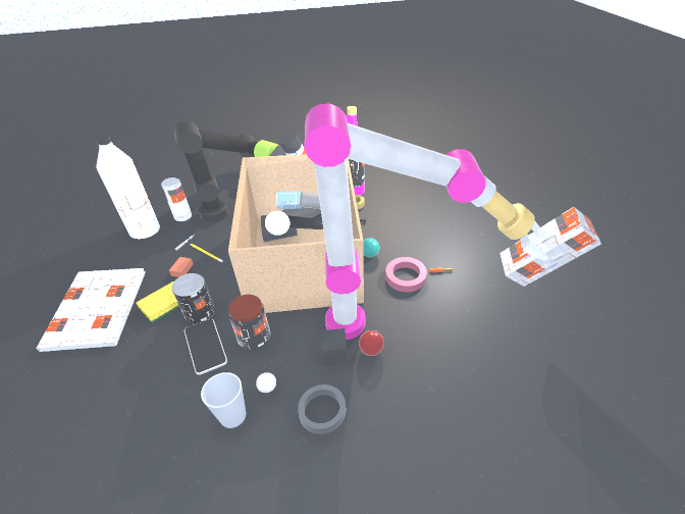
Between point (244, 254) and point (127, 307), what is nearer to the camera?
point (244, 254)

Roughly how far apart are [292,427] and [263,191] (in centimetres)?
72.0

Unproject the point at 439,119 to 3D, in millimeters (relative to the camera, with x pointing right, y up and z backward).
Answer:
(438, 614, -1906)

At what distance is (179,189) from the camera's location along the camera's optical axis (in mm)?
1359

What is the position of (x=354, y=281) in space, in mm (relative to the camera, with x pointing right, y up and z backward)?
(27, -54, -934)

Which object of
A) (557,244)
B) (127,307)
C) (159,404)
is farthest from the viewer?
(127,307)

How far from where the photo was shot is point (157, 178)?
5.294 feet

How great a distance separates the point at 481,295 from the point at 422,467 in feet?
1.610

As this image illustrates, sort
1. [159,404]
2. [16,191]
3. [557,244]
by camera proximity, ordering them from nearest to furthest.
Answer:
[557,244], [159,404], [16,191]

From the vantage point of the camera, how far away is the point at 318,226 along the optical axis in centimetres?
123.5

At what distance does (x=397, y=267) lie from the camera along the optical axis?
1.226 metres

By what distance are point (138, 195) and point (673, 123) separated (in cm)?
219.0

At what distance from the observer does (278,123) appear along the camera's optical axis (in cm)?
190.6

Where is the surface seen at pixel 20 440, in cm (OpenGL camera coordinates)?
(-63.4, -36.4, -93.1)

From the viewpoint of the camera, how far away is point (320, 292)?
43.43 inches

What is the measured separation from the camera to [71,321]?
1.129 m

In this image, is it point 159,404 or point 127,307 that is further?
point 127,307

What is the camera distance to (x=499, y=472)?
0.816m

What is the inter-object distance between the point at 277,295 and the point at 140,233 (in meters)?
0.538

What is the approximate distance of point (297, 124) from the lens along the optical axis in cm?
189.6

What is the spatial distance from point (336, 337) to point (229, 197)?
0.742m

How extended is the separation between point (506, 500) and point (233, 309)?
0.673 metres
